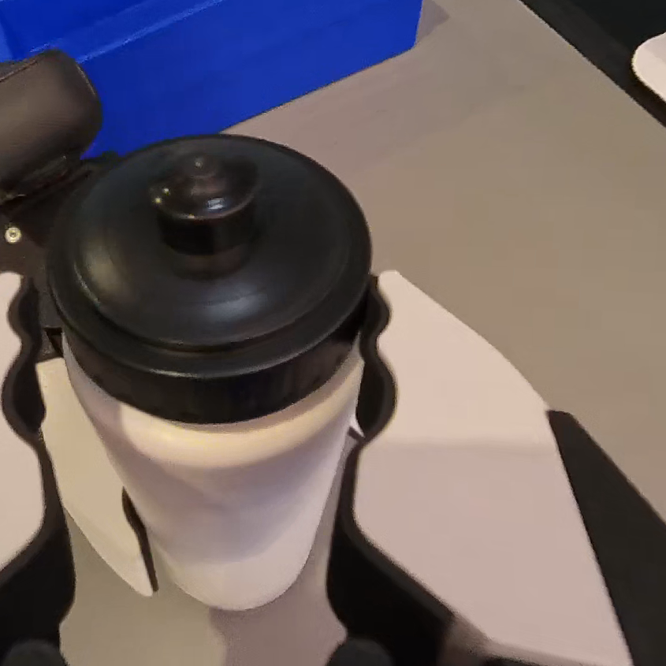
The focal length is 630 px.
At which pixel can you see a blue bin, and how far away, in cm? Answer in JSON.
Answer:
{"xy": [269, 45], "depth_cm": 39.2}

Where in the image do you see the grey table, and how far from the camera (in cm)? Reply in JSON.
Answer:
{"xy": [597, 332], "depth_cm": 35.1}

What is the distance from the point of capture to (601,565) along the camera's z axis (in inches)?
3.06

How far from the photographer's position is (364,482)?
0.271ft

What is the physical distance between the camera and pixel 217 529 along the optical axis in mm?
163

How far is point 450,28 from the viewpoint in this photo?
0.474 meters

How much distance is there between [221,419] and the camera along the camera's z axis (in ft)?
0.408

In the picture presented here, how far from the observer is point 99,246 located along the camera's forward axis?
0.387ft
